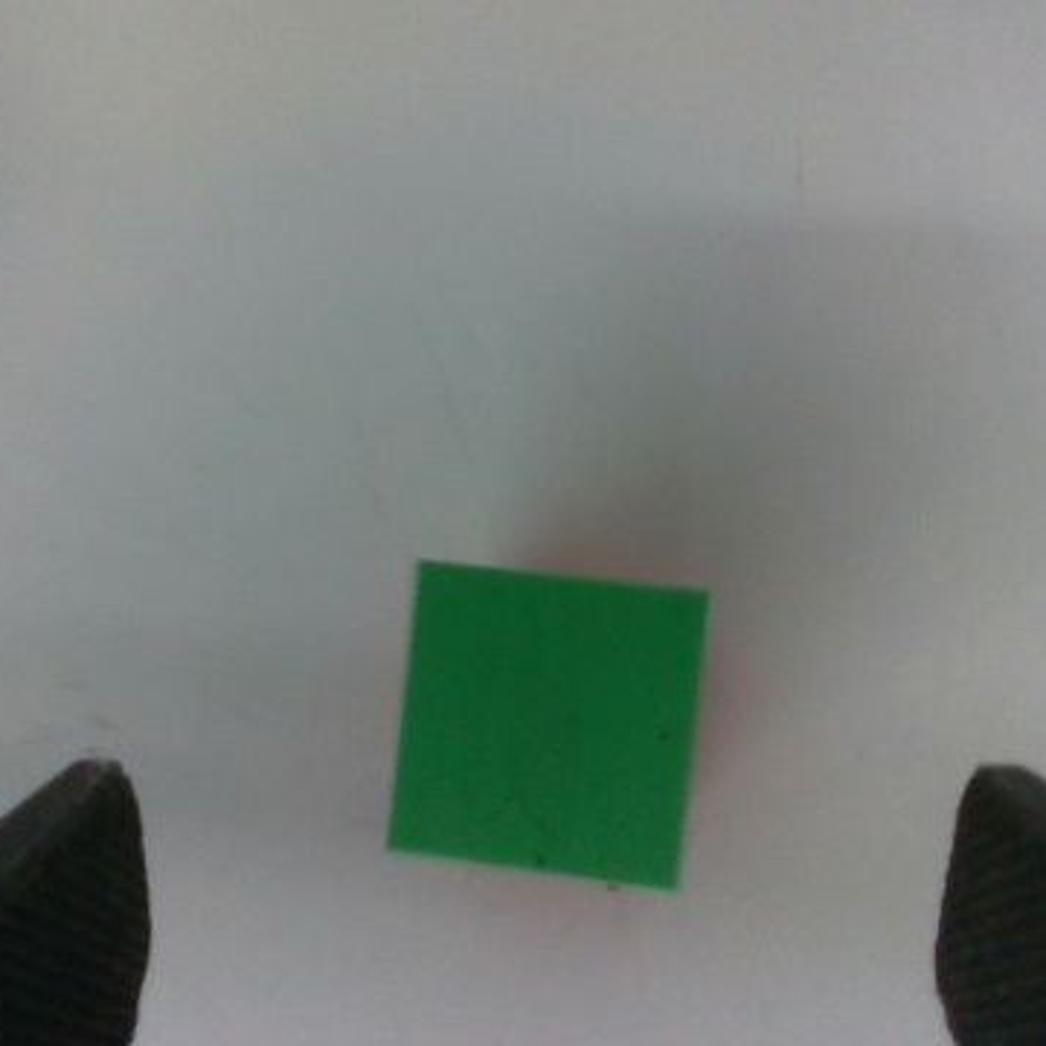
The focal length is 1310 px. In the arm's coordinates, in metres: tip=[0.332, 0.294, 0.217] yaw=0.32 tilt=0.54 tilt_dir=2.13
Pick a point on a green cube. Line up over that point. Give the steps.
Green cube: pixel (556, 658)
Where the gripper would land: (596, 818)
Offset right in the picture ≈ -0.006 m
Offset up in the picture ≈ 0.025 m
Picture right, in the arm's axes = (cos(yaw), sin(yaw)) = (cos(0.32), sin(0.32)) = (0.949, 0.315)
Picture up, in the arm's axes = (-sin(yaw), cos(yaw)) = (-0.315, 0.949)
Move = offset right * picture right + offset up * picture up = -0.006 * (0.949, 0.315) + 0.025 * (-0.315, 0.949) = (-0.014, 0.022) m
Target = tip + move = (0.332, 0.294) + (-0.014, 0.022) = (0.318, 0.316) m
Length of the move = sqrt((-0.014)^2 + 0.022^2) = 0.026 m
Lined up to begin with (within 0.02 m)? 0.026 >= 0.02, so no
